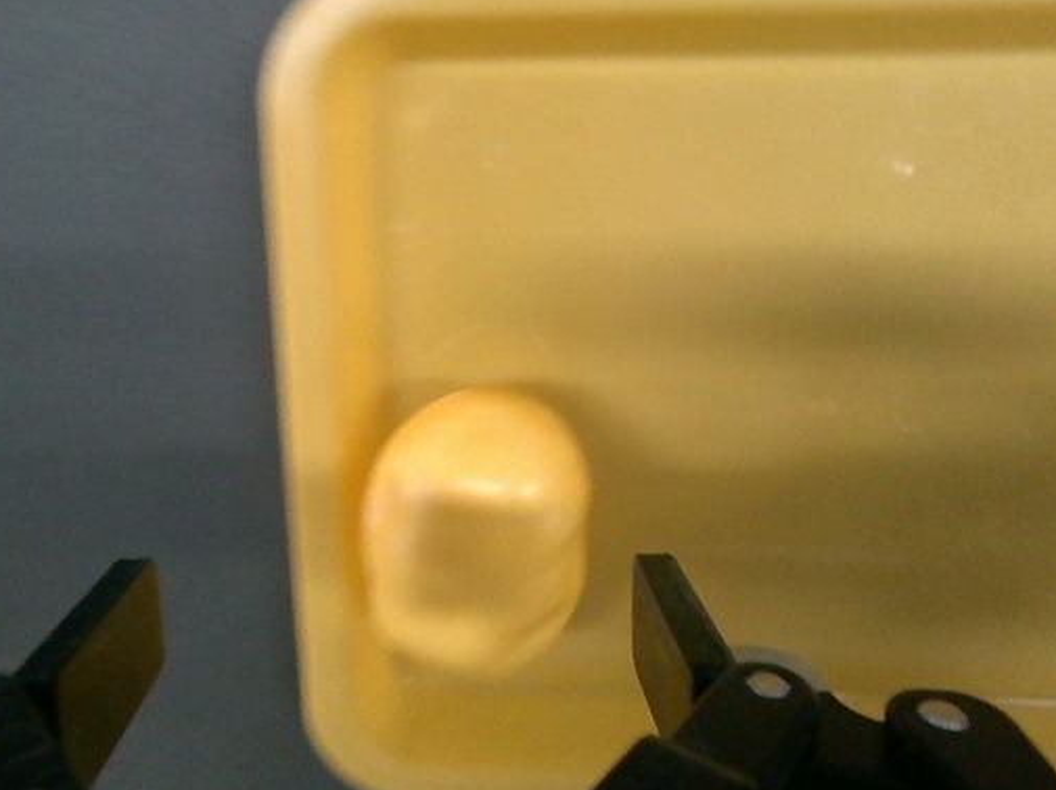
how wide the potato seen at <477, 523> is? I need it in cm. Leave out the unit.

6

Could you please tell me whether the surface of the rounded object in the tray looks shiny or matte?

Shiny, with bright highlights

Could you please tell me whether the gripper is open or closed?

Open

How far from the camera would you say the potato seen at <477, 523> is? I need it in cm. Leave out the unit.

21

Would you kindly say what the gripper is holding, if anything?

Nothing

